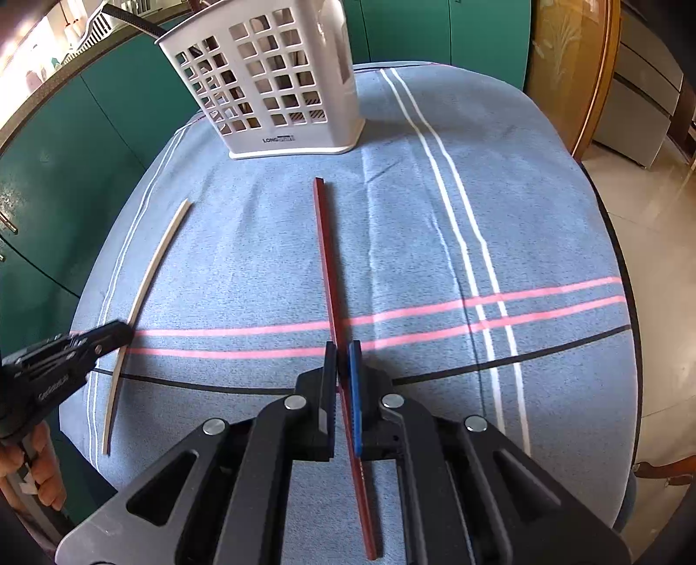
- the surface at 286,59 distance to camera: 13.0 cm.
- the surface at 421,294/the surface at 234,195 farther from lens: The surface at 234,195.
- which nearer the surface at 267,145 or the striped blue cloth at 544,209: The striped blue cloth at 544,209.
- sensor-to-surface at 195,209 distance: 21.1 cm.
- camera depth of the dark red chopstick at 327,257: 16.0 cm.
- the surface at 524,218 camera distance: 14.8 cm.
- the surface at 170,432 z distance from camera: 12.3 cm.
